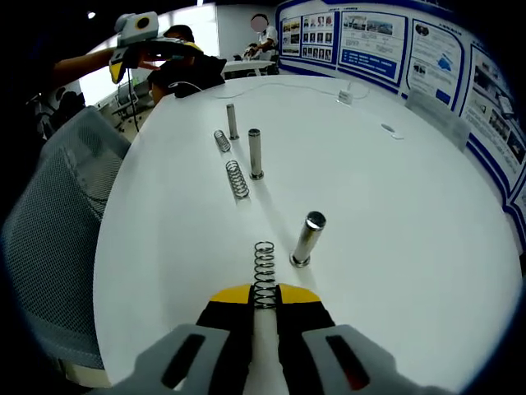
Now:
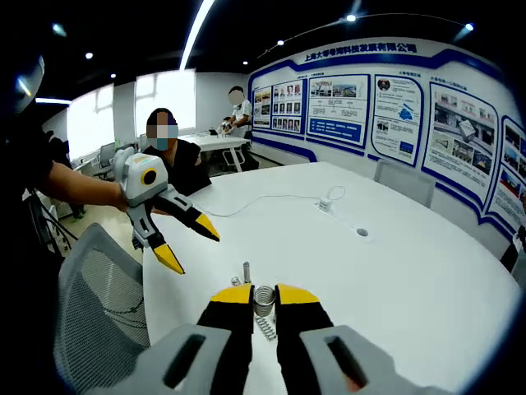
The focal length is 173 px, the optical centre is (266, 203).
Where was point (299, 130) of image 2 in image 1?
[330, 59]
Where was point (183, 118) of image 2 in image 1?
[206, 48]
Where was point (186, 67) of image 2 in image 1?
[205, 2]
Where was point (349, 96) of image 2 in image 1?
[385, 33]
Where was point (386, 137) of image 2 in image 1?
[422, 81]
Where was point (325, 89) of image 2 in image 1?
[358, 23]
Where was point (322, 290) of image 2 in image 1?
[330, 156]
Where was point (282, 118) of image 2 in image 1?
[312, 47]
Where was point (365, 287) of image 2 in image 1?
[389, 172]
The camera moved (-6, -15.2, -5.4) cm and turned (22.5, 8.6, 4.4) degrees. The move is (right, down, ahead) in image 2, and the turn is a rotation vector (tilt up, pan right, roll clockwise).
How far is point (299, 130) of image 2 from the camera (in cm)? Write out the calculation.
Match in image 1: (330, 59)
Lens distortion: too large to triangulate
Depth by eye: about 302.2 cm
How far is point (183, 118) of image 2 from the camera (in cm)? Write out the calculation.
Match in image 1: (206, 48)
Lens distortion: too large to triangulate
Depth by eye: about 379.0 cm
